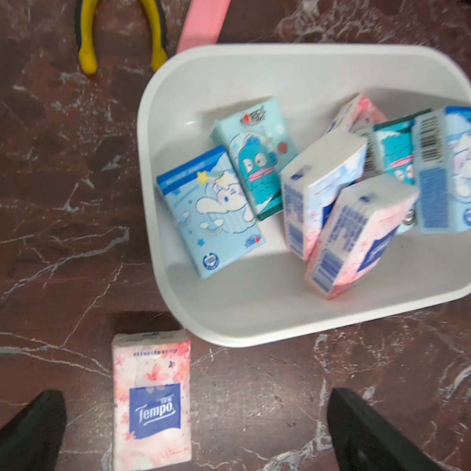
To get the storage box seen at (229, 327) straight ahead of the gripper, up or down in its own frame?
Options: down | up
down

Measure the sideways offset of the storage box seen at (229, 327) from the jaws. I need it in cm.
Right by 2.0cm

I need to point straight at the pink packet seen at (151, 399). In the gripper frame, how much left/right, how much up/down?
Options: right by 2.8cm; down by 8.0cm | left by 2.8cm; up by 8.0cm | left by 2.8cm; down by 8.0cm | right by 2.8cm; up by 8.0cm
left by 2.8cm; down by 8.0cm

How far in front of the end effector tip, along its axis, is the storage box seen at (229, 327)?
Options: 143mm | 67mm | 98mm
67mm

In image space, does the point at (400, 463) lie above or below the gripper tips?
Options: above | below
below

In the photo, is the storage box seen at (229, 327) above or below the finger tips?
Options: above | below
above

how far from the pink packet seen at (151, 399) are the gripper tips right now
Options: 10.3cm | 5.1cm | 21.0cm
10.3cm

